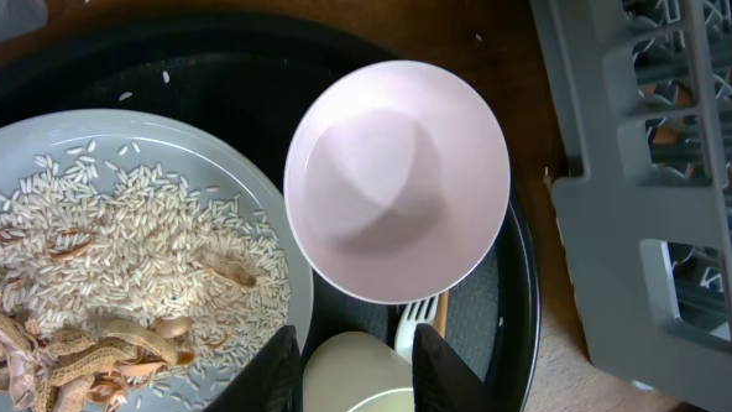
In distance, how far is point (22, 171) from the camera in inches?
7.31

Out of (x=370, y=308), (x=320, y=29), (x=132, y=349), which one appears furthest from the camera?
(x=370, y=308)

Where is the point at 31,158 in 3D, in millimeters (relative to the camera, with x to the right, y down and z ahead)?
(-158, -22, 185)

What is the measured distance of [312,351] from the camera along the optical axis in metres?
0.243

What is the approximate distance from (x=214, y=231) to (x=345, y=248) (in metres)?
0.074

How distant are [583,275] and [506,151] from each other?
0.455 feet

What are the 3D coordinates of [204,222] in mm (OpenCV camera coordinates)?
(-85, 8, 210)

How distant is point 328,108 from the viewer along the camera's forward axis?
0.187 meters

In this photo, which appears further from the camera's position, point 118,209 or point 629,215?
point 629,215

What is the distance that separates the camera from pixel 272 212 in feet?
0.718

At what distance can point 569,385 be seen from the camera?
1.033 feet

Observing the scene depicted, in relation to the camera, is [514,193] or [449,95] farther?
[514,193]

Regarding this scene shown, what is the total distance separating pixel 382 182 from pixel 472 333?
12.4 centimetres

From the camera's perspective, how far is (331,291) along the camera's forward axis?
243 millimetres

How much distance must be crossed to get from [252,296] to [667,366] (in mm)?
260

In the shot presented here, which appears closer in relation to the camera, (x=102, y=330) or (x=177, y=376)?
(x=102, y=330)

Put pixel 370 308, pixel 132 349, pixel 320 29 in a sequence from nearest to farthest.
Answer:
pixel 132 349 < pixel 320 29 < pixel 370 308

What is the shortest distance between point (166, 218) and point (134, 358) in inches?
2.67

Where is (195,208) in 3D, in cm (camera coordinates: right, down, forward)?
(-9.0, 0.1, 21.0)

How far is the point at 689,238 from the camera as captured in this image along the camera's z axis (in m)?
0.213

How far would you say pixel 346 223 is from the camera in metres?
0.240

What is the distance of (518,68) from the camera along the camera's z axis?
271 millimetres

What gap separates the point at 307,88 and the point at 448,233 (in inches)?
4.59
